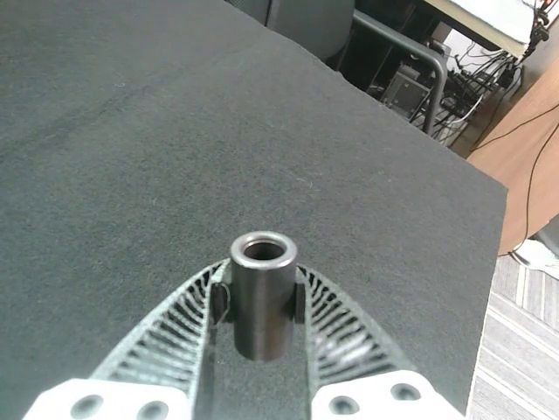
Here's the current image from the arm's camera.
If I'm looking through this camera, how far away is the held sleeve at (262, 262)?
11.5 centimetres

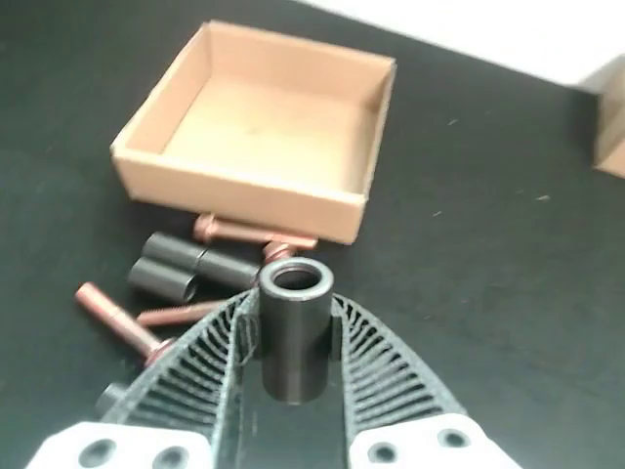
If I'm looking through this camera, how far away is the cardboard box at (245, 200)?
26.9 centimetres

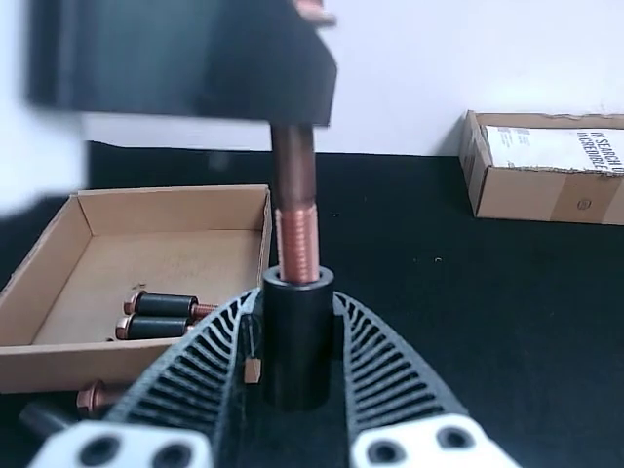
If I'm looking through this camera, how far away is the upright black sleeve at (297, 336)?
12.0 centimetres

